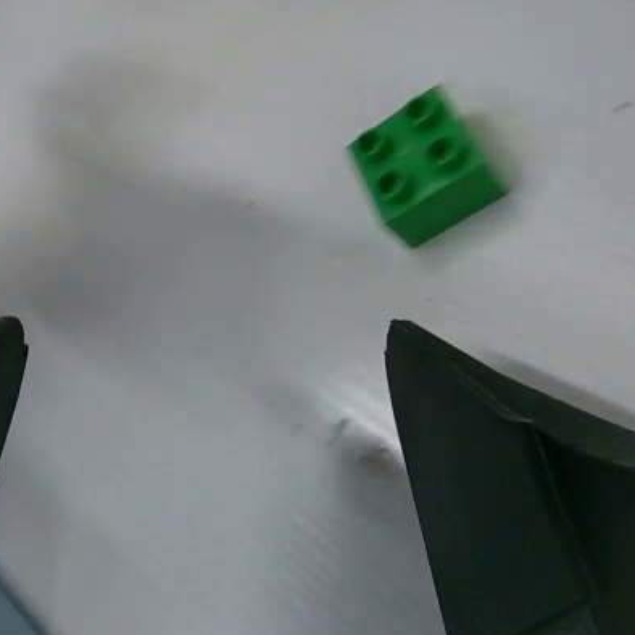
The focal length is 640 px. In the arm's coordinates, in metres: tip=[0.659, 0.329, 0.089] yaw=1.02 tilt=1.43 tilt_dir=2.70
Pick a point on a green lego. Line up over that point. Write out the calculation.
Green lego: pixel (426, 171)
Going straight down, the gripper lands at: (322, 392)
Offset right in the picture ≈ 0.049 m
Offset up in the picture ≈ 0.045 m
Picture right, in the arm's axes = (cos(yaw), sin(yaw)) = (cos(1.02), sin(1.02)) = (0.523, 0.852)
Picture up, in the arm's axes = (-sin(yaw), cos(yaw)) = (-0.852, 0.523)
Move = offset right × picture right + offset up × picture up = 0.049 × (0.523, 0.852) + 0.045 × (-0.852, 0.523) = (-0.013, 0.065) m
New position = tip + move = (0.659, 0.329) + (-0.013, 0.065) = (0.646, 0.394) m
Length of the move = √((-0.013)² + 0.065²) = 0.066 m
Lined up before the move (within 0.02 m)? 0.066 ≥ 0.02, so no
